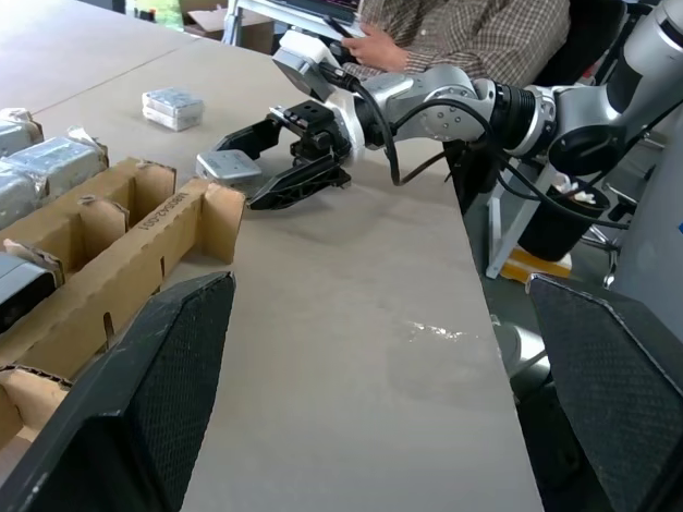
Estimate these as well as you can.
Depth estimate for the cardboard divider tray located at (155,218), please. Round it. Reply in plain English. Depth: 23 cm.
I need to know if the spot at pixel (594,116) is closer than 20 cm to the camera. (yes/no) No
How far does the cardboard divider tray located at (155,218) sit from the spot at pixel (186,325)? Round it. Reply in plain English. Roughly 17 cm in a straight line.
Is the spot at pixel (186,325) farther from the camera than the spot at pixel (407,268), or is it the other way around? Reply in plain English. The spot at pixel (407,268) is the farther one.
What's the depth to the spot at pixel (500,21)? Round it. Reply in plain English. Roughly 80 cm from the viewpoint.
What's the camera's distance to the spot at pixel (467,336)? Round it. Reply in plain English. About 27 cm from the camera.
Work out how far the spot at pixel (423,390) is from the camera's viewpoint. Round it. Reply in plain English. Around 22 cm.
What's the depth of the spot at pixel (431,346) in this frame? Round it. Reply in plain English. Its depth is about 25 cm.
